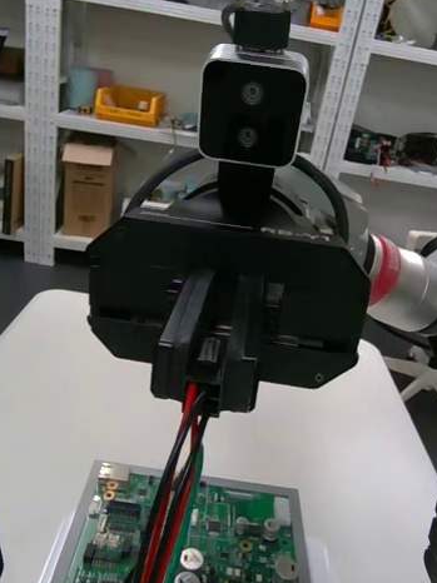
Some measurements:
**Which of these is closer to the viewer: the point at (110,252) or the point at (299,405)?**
The point at (110,252).

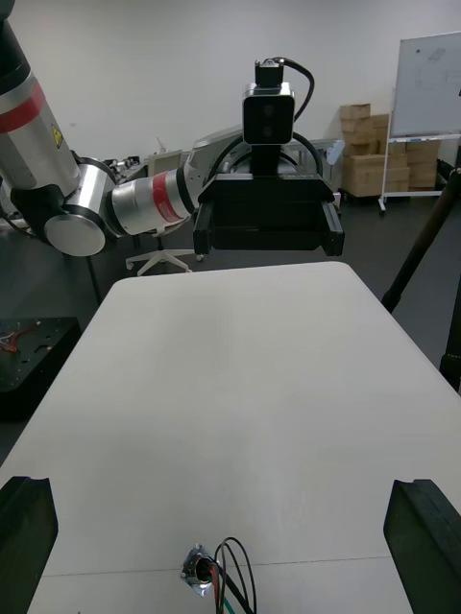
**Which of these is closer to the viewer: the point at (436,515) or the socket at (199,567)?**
The point at (436,515).

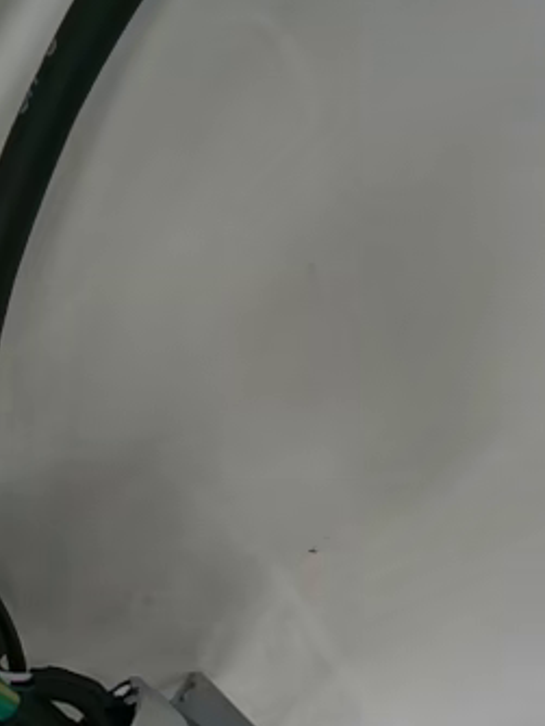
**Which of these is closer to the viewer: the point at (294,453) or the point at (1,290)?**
The point at (1,290).

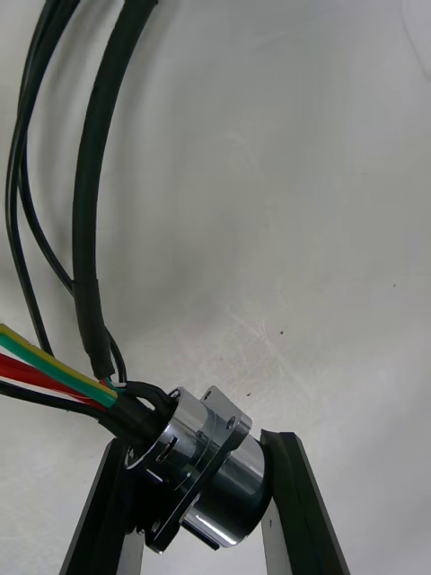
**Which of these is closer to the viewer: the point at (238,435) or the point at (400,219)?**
The point at (238,435).

